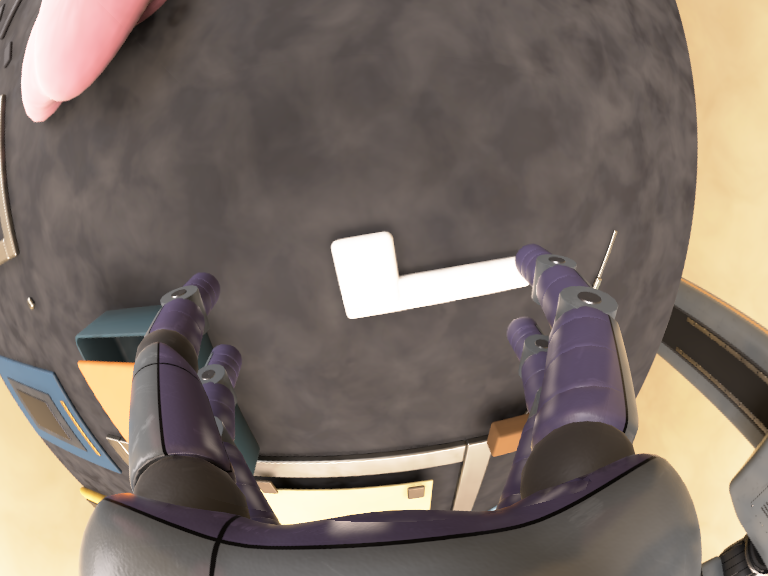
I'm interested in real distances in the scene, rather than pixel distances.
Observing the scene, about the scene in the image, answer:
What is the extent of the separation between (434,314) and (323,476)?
223mm

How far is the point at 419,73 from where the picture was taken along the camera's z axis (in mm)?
152

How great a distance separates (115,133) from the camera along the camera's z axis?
0.139 metres

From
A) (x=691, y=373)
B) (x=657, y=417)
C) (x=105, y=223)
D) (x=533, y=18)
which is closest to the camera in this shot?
(x=533, y=18)

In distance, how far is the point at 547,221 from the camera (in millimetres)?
197

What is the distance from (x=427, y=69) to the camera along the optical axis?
0.151m

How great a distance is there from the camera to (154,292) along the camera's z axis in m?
0.192

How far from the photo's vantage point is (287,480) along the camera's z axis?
0.296 metres

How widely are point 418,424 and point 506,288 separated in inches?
6.10

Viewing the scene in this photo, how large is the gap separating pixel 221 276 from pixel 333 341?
3.81 inches

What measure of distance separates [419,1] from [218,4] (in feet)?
0.451

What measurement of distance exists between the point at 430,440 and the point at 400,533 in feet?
0.948

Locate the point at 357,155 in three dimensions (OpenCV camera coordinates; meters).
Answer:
(-0.016, -0.082, 0.171)

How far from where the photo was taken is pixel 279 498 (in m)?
0.285

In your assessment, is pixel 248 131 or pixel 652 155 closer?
pixel 248 131

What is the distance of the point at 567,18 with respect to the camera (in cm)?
13.1

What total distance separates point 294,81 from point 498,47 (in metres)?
0.137

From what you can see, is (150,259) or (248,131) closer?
(248,131)

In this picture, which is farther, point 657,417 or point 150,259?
point 657,417

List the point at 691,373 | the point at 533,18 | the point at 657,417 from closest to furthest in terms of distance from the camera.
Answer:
the point at 533,18 < the point at 691,373 < the point at 657,417

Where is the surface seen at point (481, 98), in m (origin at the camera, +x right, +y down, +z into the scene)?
(0.064, -0.124, 0.160)

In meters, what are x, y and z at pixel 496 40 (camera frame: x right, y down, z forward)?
(0.076, -0.167, 0.143)

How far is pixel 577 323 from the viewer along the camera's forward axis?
0.069 m
